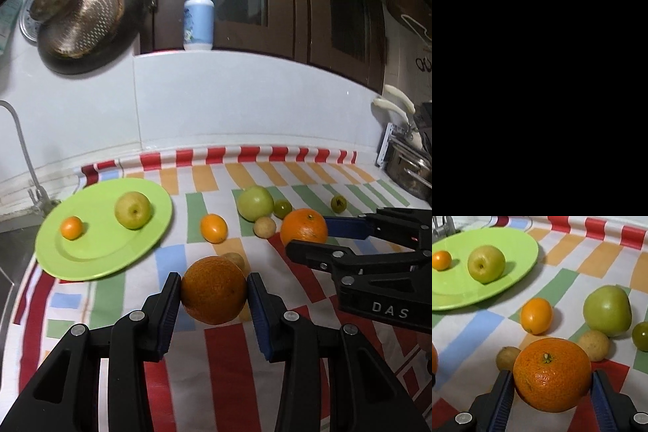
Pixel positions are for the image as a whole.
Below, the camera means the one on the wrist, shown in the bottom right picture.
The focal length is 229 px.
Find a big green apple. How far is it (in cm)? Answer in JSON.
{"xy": [607, 310], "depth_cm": 19.7}
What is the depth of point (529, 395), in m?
0.106
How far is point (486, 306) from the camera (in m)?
0.266
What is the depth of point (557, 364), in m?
0.106
